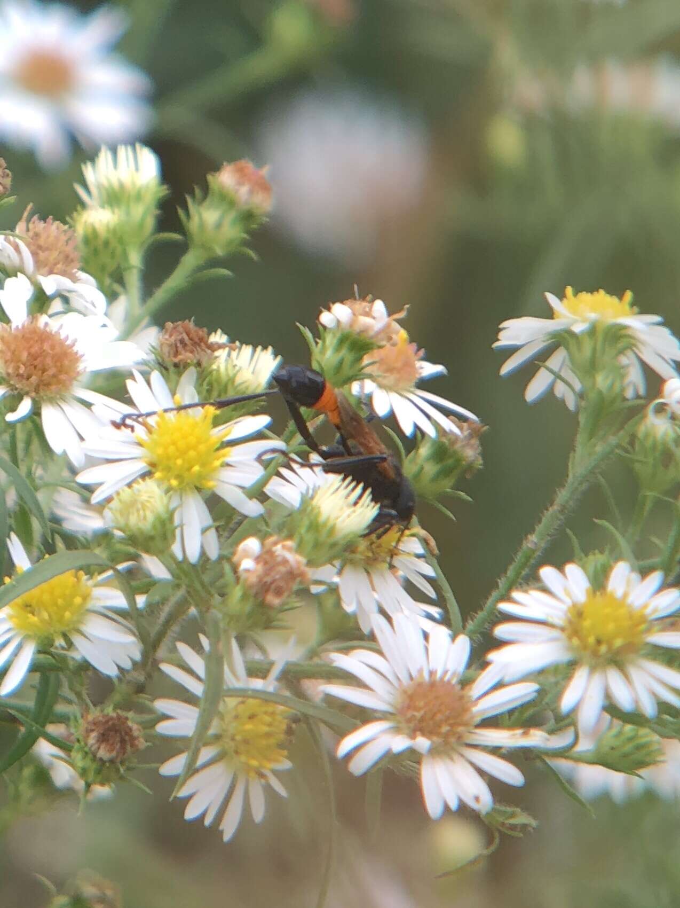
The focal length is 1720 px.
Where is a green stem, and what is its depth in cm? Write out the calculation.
Position in the image: (550, 525)
Endpoints: (468, 634), (639, 414)
Size in pixels = √((639 - 468)² + (634 - 414)²) = 279 px
Actual size ≈ 1.9 cm
Distance = focal length · actual size / size in pixels = 1720 · 1.9 / 279 = 11.7 cm
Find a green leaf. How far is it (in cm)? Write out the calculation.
Position in the image: (206, 699)
Endpoints: (175, 796), (219, 619)
Size in pixels = √((219 - 175)² + (796 - 619)²) = 182 px
Actual size ≈ 1.0 cm
Distance = focal length · actual size / size in pixels = 1720 · 1.0 / 182 = 9.5 cm
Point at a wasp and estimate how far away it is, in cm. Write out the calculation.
Position in the image: (339, 455)
Endpoints: (127, 414), (413, 490)
Size in pixels = √((413 - 127)² + (490 - 414)²) = 296 px
Actual size ≈ 2.1 cm
Distance = focal length · actual size / size in pixels = 1720 · 2.1 / 296 = 12.2 cm
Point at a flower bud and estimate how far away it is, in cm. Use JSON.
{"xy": [623, 749], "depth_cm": 12.1}
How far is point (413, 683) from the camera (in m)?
0.11
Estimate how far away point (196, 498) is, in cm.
11.0
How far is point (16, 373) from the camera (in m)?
0.11
